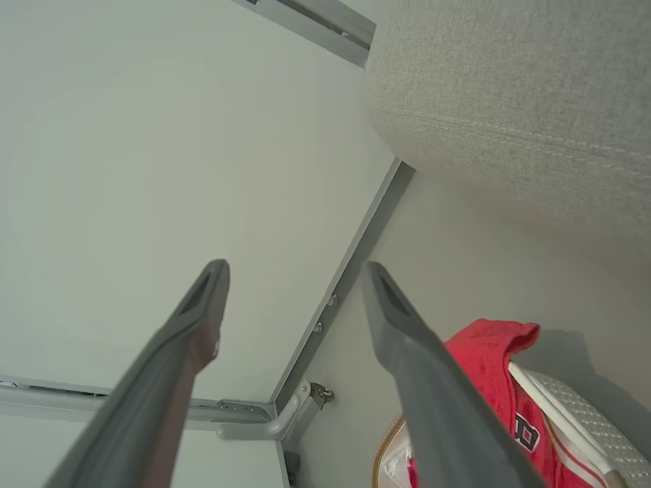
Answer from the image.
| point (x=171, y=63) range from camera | 56.4 centimeters |
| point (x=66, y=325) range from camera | 71.3 centimeters |
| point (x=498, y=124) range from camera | 23.1 centimeters |
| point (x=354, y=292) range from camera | 90.7 centimeters |
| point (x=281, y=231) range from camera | 77.5 centimeters |
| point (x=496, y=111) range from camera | 23.1 centimeters |
